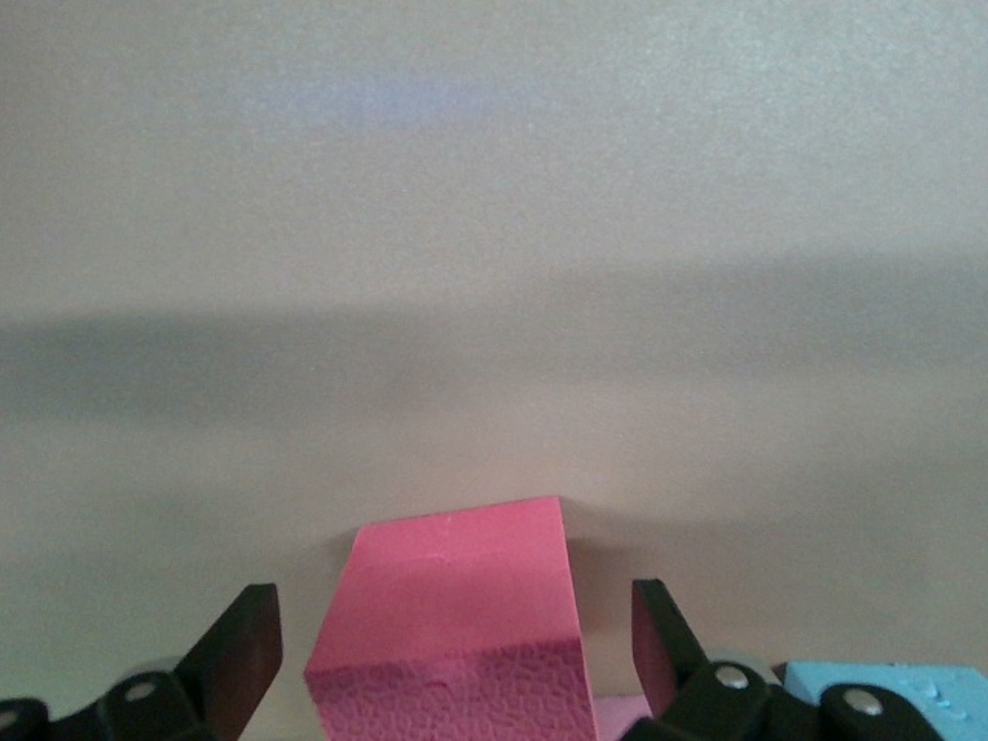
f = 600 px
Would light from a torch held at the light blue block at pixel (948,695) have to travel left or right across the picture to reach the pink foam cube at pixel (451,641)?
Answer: left
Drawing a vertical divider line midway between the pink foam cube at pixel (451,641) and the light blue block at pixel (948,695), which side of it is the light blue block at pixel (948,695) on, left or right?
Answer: right
